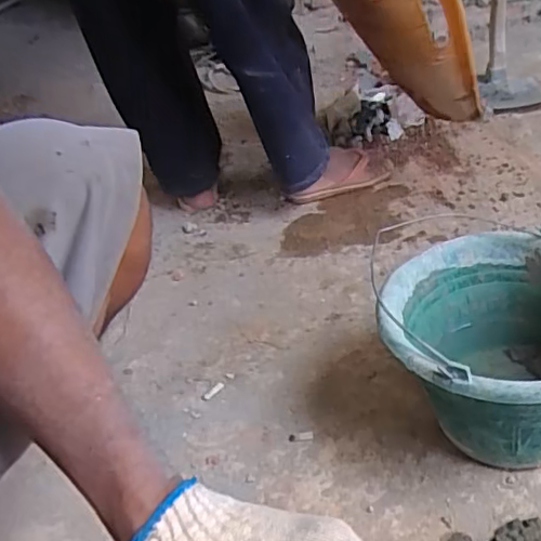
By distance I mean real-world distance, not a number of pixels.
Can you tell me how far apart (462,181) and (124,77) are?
63.3 centimetres

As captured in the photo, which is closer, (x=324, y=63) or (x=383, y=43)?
(x=383, y=43)

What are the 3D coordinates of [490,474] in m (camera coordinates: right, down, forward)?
(0.232, 0.215, 0.611)

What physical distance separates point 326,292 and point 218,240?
0.24m

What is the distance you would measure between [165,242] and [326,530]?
82.6cm

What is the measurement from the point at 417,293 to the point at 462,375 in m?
0.17

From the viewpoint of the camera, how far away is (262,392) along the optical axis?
776 mm

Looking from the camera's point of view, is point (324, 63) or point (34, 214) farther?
point (324, 63)

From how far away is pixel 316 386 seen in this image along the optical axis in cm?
76.7

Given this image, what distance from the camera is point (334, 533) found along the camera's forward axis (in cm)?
29.7

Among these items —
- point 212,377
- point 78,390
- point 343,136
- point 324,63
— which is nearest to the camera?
point 78,390

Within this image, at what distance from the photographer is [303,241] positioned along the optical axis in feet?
3.34

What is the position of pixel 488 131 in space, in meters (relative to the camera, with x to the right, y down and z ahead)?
(0.449, -0.286, 1.199)

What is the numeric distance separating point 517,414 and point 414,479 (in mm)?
155

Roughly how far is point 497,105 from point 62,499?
42.47 inches

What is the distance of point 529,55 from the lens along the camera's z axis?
1.48 m

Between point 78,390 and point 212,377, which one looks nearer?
point 78,390

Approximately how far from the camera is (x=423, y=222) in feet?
3.27

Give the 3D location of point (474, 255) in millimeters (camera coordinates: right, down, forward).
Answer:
(237, -17, 678)

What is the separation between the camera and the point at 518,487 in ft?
1.94

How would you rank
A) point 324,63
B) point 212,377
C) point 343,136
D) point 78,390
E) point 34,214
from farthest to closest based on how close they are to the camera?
point 324,63, point 343,136, point 212,377, point 34,214, point 78,390

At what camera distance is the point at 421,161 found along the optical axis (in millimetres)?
1155

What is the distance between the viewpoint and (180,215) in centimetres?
114.3
